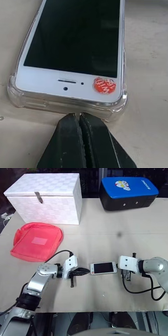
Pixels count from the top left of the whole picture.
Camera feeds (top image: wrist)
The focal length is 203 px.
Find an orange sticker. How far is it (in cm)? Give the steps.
Pixel: (103, 85)
Edge pixels: (93, 83), (115, 88)
Size in pixels = sqrt((115 - 93)^2 + (88 - 83)^2) = 23 px
Real size ≈ 1.1 cm
Distance from the camera = focal length * real size / size in pixels = 203 * 1.1 / 23 = 9.7 cm
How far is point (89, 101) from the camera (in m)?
0.095
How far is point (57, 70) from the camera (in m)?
0.104
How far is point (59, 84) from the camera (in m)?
0.099
